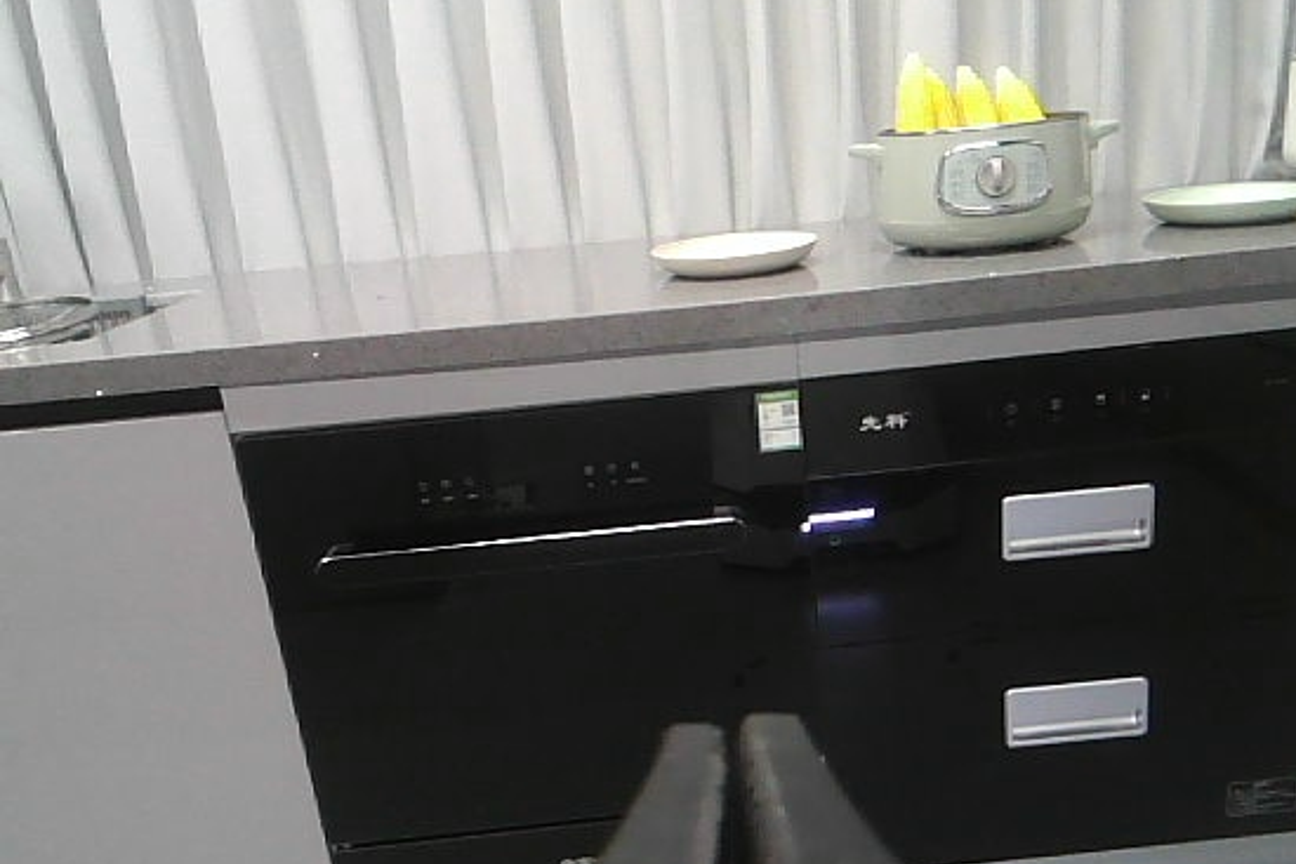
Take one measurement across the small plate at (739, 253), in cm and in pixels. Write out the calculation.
True span ≈ 17.1 cm
Edges: (662, 263), (814, 244)
Span in the image = √((814 - 662)² + (263 - 244)²) = 153 px
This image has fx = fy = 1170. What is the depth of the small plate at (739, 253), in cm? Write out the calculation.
Distance = focal length · true span / span in the image = 1170 · 17.1 / 153 = 130.8 cm
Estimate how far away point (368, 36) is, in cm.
167.8
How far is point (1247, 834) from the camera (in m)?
1.435
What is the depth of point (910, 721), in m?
1.358
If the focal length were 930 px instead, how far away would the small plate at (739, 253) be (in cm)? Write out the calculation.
Distance = focal length · true span / span in the image = 930 · 17.1 / 153 = 103.9 cm
